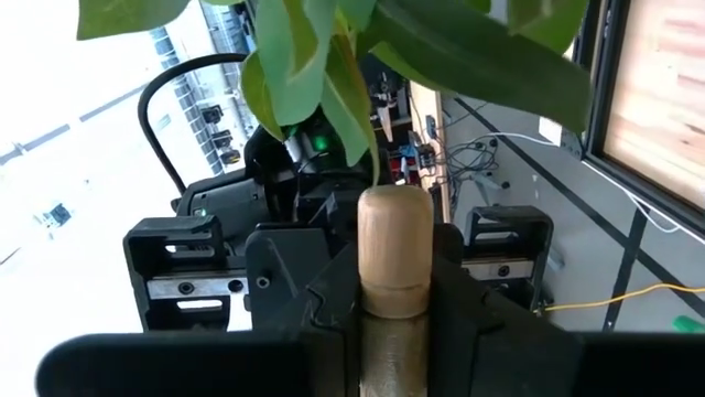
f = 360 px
Operator: Along the viewing direction, how far away is point (300, 317)? Use cm. Reply in plain English.
Robot: The depth is 6 cm.
Operator: Which one is closer to the lens, point (213, 108) or point (53, 211), in this image? Reply in plain English.
Robot: That would be point (53, 211).
Operator: Can you estimate how far point (53, 211) is from point (71, 57)? Use cm. Reply in plain English.
Robot: 110 cm or so.
Operator: Does point (42, 249) lie farther from the camera than point (609, 178)?
Robot: yes
Operator: How far off is point (71, 57) from whoever took this picture? Use cm. Reply in plain English.
Robot: Somewhere near 246 cm.
Operator: Find the distance between point (435, 84) and the camera. Use cm. Reply in plain English.
Robot: 7 cm from the camera.
